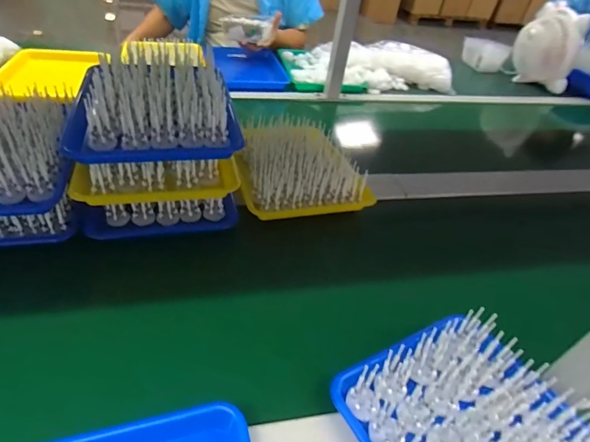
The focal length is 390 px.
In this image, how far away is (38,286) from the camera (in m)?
0.639

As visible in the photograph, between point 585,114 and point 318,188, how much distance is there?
49.44 inches

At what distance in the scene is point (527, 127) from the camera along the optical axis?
1463mm

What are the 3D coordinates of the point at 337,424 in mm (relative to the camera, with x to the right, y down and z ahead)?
(47, 231, 444)

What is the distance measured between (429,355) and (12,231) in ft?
2.052

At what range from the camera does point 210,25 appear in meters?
1.395

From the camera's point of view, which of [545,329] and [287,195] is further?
[287,195]

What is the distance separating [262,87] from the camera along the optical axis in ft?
3.884

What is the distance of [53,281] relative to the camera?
25.64 inches

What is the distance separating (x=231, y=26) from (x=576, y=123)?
50.49 inches

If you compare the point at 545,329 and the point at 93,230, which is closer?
the point at 545,329

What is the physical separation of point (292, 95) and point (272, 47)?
10.40 inches

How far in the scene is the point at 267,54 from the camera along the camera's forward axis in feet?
4.424

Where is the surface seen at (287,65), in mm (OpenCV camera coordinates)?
(-29, -545, 1351)

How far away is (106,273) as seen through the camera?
69.0cm

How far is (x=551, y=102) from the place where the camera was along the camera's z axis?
1.321 m

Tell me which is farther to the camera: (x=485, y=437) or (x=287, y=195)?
(x=287, y=195)

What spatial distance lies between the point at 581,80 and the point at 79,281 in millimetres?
1535

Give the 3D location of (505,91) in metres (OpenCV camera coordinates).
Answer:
(0.771, -0.477, 1.490)

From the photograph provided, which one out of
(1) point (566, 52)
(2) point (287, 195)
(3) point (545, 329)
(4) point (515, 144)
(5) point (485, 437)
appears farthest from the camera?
(4) point (515, 144)

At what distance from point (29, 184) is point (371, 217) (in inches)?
40.48

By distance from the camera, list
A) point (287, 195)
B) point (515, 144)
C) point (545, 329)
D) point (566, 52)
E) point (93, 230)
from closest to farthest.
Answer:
point (545, 329)
point (93, 230)
point (287, 195)
point (566, 52)
point (515, 144)

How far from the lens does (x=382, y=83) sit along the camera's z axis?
4.037 feet
